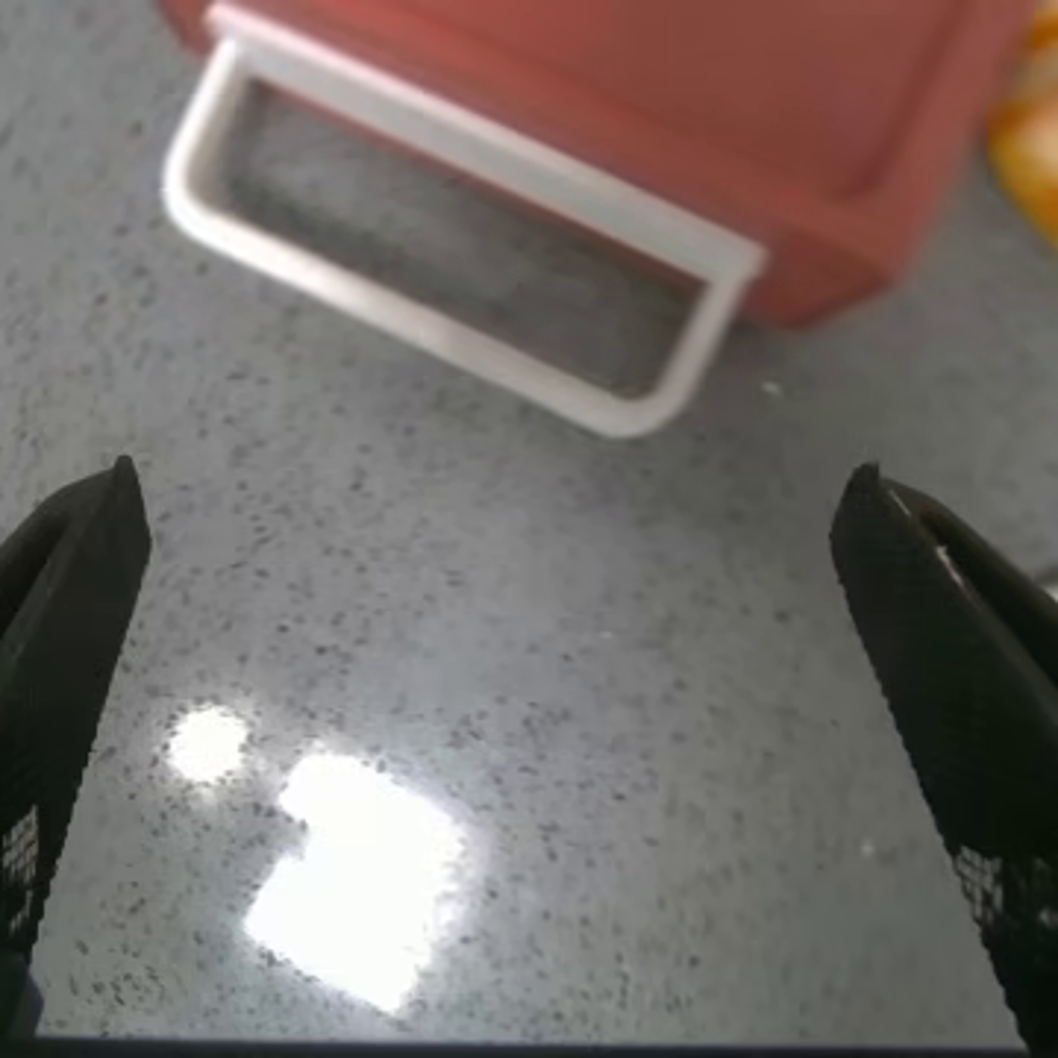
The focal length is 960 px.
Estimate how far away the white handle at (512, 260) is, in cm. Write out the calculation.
Actual size ≈ 14.9 cm
Endpoints: (190, 110), (712, 354)
Size in the image = sqrt((712 - 190)^2 + (354 - 110)^2) = 576 px
Distance from the camera = focal length * actual size / size in the image = 960 * 14.9 / 576 = 24.8 cm
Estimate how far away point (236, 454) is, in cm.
29.5
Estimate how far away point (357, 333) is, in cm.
29.2
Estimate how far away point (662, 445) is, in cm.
28.7
